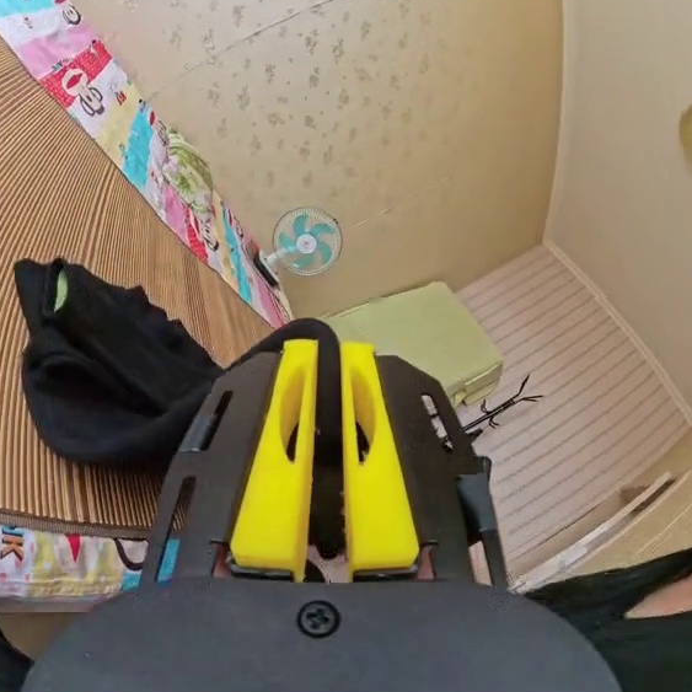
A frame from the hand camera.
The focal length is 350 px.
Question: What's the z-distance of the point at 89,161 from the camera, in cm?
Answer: 57.5 cm from the camera.

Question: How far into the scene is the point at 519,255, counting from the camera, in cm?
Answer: 320.5 cm, roughly.

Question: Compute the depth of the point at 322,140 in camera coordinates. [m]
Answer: Depth: 1.637 m.

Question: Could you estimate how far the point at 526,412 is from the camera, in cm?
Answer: The point at 526,412 sits about 262.0 cm away.

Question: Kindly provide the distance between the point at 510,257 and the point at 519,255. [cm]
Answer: ~12.7 cm

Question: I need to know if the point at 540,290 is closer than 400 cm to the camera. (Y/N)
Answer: Y.

